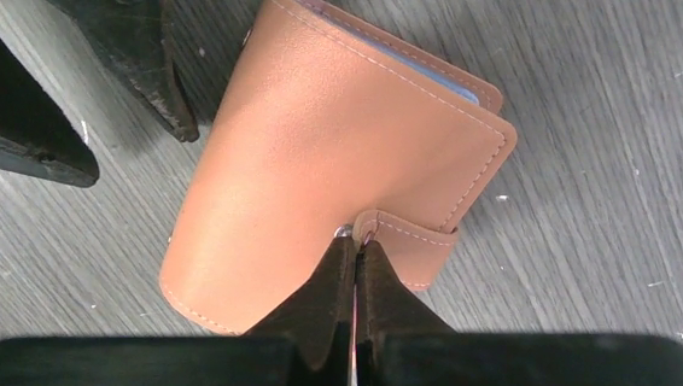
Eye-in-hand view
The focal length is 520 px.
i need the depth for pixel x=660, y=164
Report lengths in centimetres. 15.5 cm
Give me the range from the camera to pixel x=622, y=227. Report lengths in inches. 6.5 in
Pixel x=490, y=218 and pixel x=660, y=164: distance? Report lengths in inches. 2.1 in
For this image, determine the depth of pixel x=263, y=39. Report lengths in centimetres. 13.7 cm
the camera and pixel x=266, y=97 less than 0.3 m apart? Yes
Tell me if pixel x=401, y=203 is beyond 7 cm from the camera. Yes
